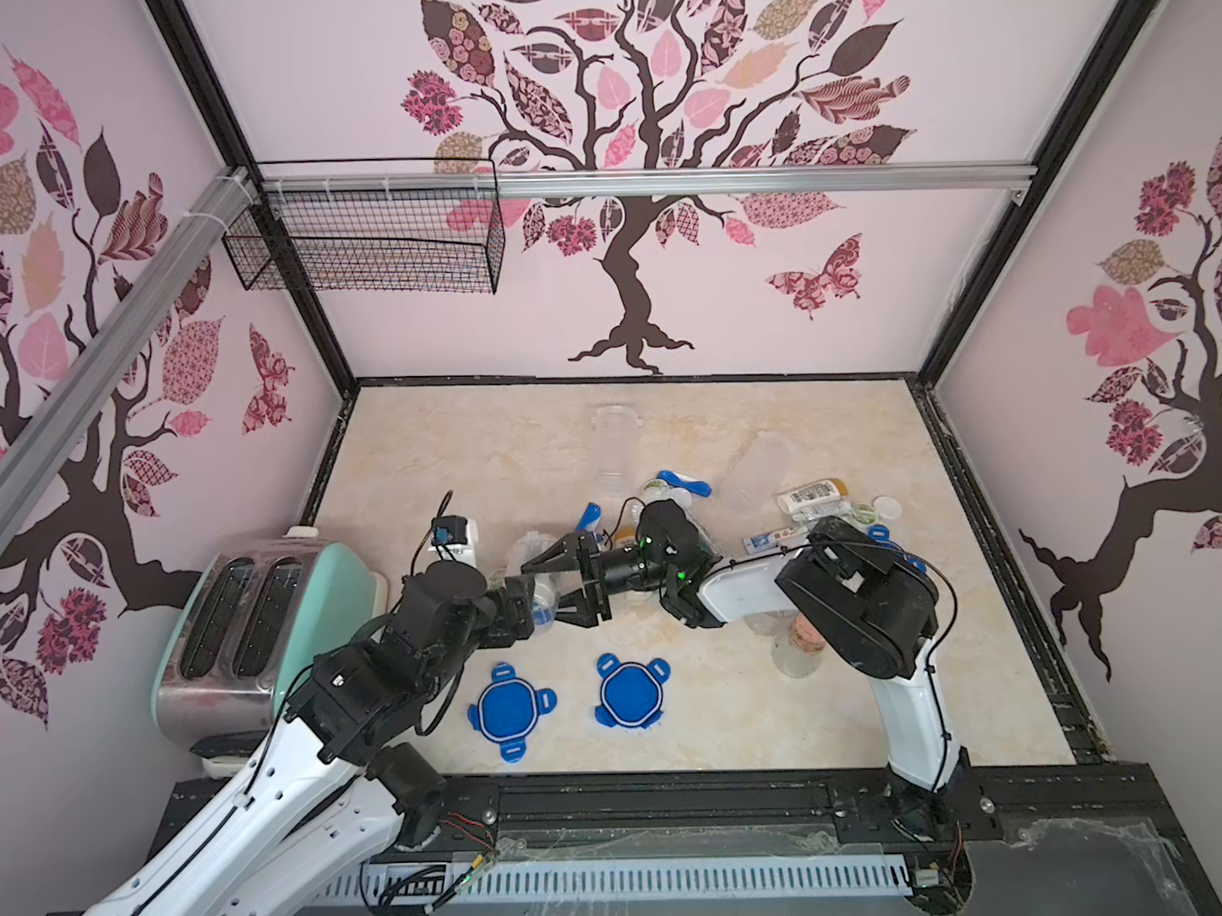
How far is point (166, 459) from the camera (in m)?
0.772
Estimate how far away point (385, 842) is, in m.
0.626
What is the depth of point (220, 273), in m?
0.859
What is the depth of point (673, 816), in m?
0.768
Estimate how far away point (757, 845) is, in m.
0.739
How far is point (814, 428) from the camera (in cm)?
116.1
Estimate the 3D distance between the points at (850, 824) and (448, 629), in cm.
56.7
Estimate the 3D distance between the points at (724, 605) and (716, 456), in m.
0.456
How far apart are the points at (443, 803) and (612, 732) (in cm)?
23.2
